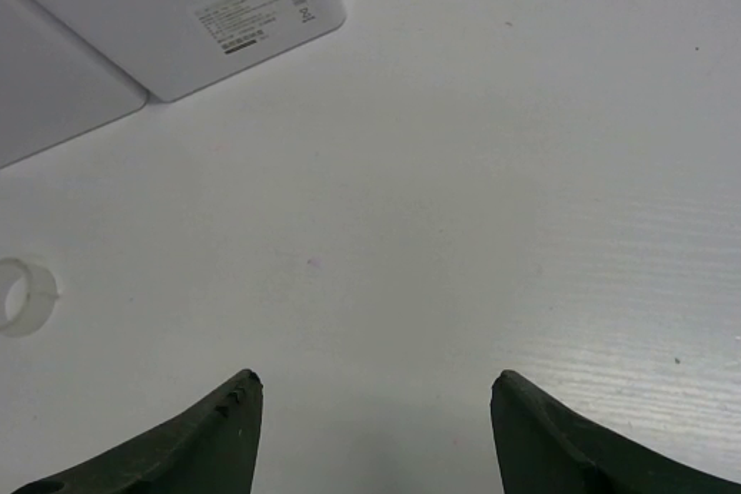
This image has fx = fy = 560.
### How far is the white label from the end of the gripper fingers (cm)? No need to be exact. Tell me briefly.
The white label sits 28 cm from the gripper's fingertips.

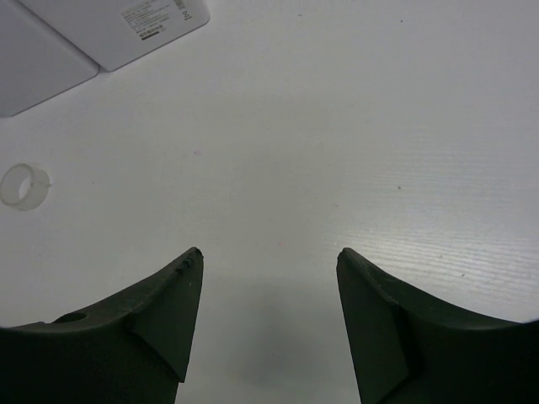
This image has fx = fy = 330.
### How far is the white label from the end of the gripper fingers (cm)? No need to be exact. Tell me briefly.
The white label sits 32 cm from the gripper's fingertips.

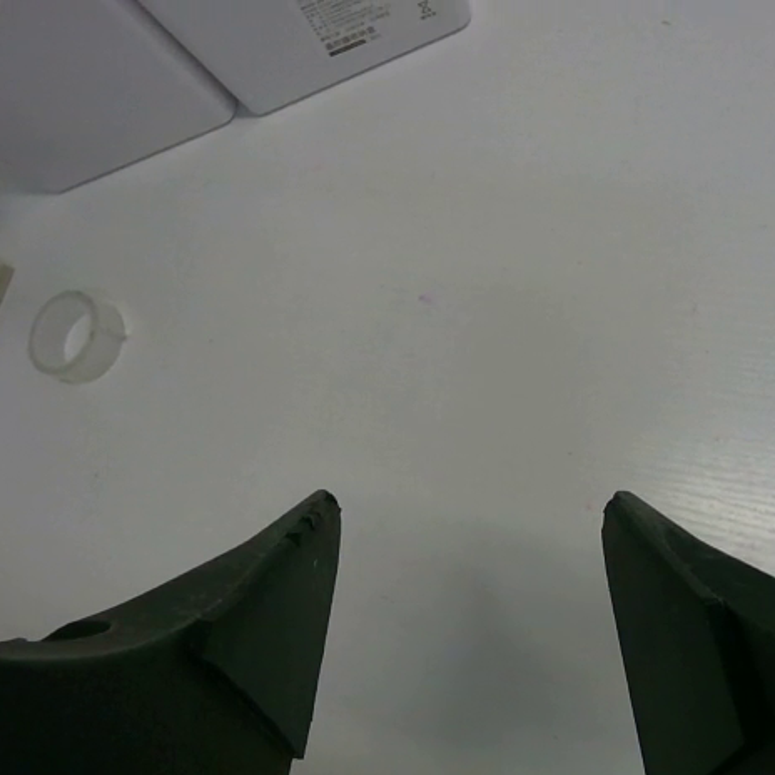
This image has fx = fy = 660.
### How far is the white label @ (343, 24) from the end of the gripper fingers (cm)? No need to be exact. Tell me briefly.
The white label @ (343, 24) sits 30 cm from the gripper's fingertips.

